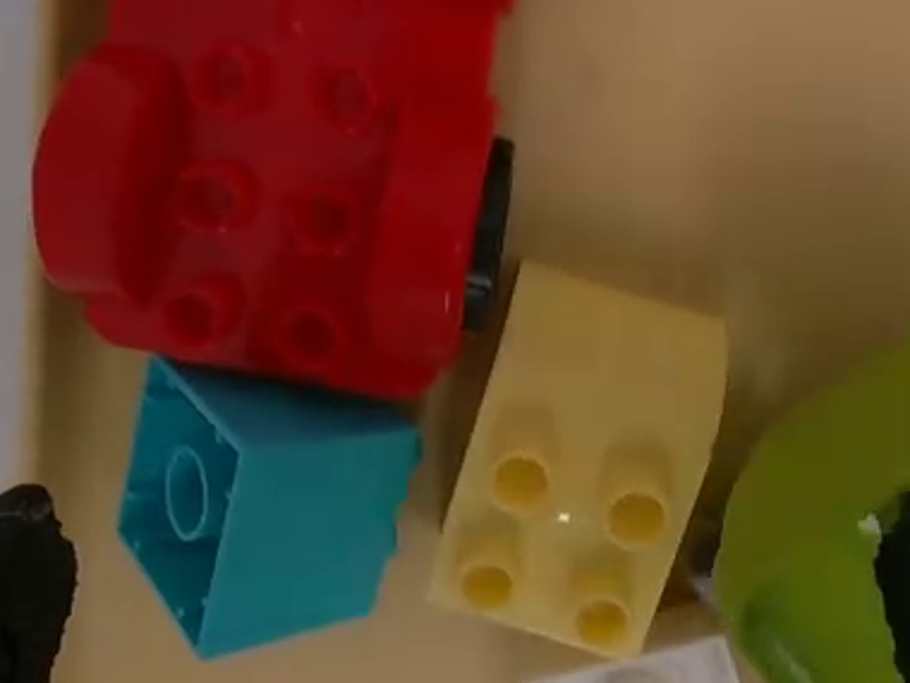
* **range to the blue block at (267, 487) from gripper tips:** 40 millimeters
* **lateral correction for the pale yellow block at (602, 403):** Right 18 millimeters
* **the pale yellow block at (602, 403) depth estimate:** 129 millimeters
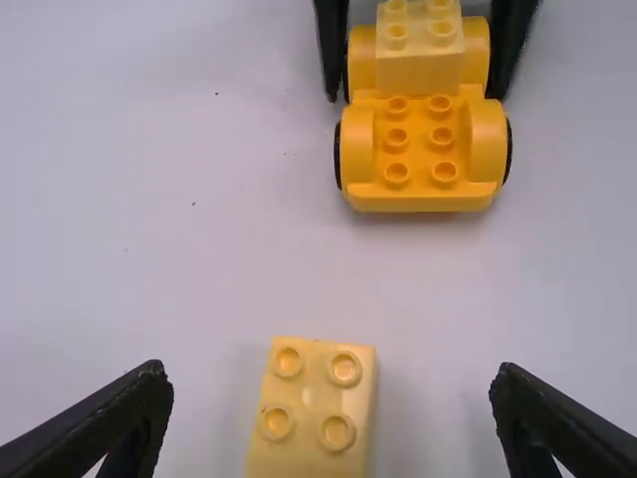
* **range to the block at (313, 423) from gripper tips:** 18 millimeters
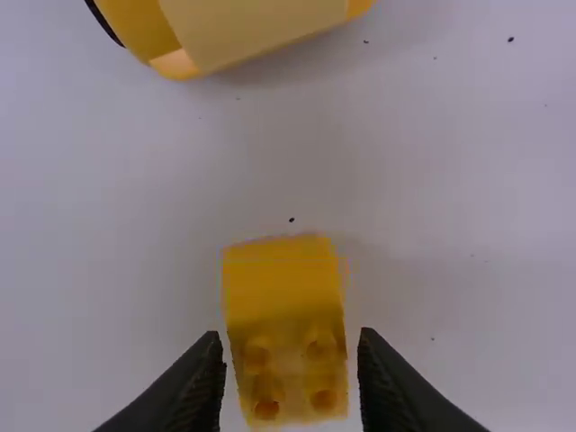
* **range to the yellow plastic block car at (184, 38) from gripper tips:** 77 millimeters
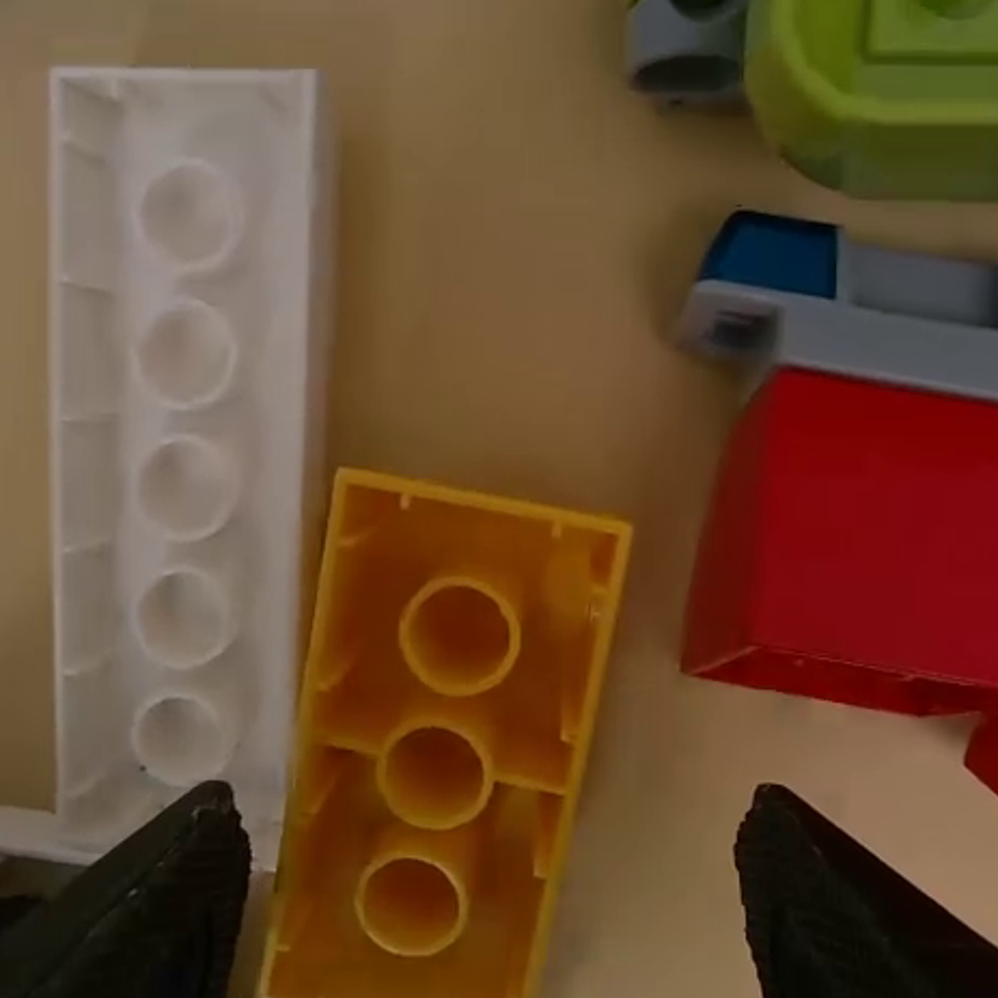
* **range to the yellow-orange block at (462, 626) from gripper tips:** 23 millimeters
